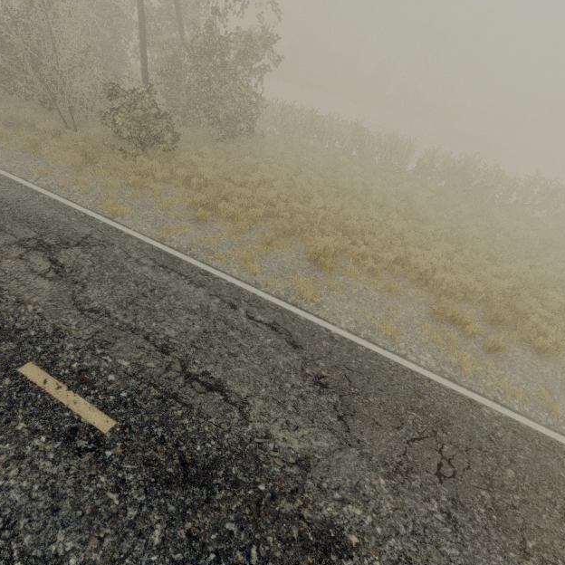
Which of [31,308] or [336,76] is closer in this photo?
[31,308]

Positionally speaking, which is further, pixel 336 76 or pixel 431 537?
pixel 336 76

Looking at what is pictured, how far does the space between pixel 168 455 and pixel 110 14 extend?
20502 mm

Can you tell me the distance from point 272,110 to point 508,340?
18.4 meters

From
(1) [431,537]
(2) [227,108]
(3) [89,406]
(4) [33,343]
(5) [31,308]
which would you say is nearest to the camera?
(1) [431,537]

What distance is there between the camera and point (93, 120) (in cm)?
1409

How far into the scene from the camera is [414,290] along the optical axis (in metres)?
7.94

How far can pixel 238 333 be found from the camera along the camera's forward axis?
5.50 meters

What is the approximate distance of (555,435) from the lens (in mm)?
5027

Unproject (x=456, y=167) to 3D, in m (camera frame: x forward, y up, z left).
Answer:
(15.43, 6.19, -9.34)

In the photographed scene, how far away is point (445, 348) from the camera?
6436mm

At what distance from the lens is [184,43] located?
45.0 ft

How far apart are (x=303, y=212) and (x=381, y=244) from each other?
2933 mm

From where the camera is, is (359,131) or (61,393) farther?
(359,131)

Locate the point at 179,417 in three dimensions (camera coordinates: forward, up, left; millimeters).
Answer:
(4131, -1919, 1457)

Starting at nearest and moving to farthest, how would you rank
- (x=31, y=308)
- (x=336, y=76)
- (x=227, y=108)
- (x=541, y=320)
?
(x=31, y=308)
(x=541, y=320)
(x=227, y=108)
(x=336, y=76)

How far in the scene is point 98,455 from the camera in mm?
3630

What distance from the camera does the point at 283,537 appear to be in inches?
131

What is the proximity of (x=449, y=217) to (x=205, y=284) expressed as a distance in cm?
1093

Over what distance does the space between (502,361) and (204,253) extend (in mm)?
7470

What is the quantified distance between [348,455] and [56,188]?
34.6 feet

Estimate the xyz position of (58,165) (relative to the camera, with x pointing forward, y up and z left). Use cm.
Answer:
(1012, 409, 781)

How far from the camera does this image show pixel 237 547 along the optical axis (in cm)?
320
